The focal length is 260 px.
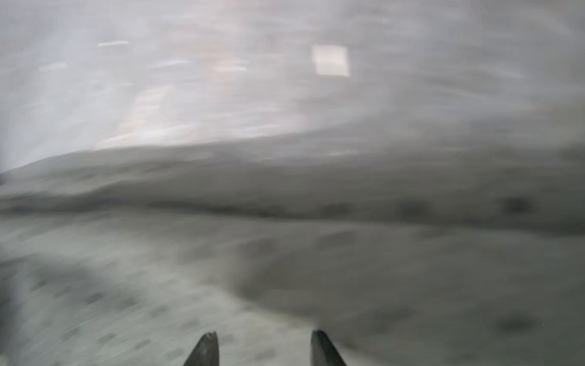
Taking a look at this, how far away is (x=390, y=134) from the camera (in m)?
0.086

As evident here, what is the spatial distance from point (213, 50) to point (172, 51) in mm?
19

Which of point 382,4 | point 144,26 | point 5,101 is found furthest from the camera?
point 5,101

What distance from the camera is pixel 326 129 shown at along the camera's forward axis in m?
0.092

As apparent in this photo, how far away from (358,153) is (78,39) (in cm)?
13.6

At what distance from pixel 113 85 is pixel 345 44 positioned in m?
0.104

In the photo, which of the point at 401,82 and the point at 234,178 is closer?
the point at 401,82

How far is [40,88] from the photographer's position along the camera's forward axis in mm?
131

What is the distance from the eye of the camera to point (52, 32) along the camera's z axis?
11.9cm

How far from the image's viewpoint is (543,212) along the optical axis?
0.079 metres

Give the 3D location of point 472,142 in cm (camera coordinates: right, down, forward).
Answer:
(5.0, -1.0, 8.1)

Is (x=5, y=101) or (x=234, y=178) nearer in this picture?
(x=234, y=178)

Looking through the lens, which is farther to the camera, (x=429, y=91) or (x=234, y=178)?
(x=234, y=178)

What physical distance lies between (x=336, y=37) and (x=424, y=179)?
0.161 ft

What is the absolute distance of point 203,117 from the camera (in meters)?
0.105

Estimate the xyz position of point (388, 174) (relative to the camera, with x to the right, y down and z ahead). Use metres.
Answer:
(0.031, -0.002, 0.089)

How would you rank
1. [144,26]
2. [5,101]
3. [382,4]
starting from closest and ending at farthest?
[382,4], [144,26], [5,101]

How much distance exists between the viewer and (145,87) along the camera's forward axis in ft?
0.362

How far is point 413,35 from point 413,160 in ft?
0.107

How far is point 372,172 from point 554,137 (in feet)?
0.144

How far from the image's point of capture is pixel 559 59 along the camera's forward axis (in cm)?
7.2

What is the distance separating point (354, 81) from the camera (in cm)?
8.6

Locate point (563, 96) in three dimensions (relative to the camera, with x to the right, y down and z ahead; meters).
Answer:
(0.066, -0.020, 0.073)
